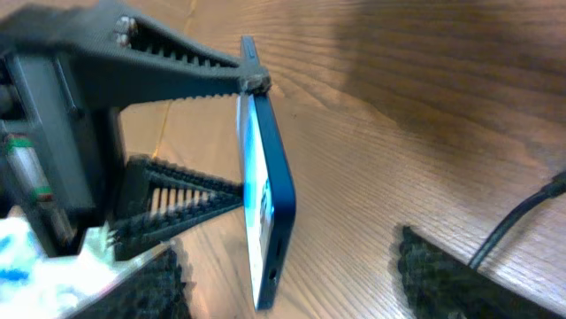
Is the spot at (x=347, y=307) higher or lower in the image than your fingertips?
lower

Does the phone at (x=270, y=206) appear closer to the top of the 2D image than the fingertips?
yes

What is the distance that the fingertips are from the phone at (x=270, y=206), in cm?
2.4 centimetres

